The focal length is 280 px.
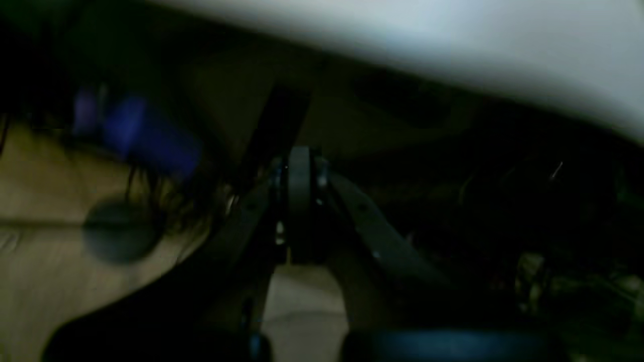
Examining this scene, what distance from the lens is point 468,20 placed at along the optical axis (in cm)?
16.5

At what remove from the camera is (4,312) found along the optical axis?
48.9 centimetres
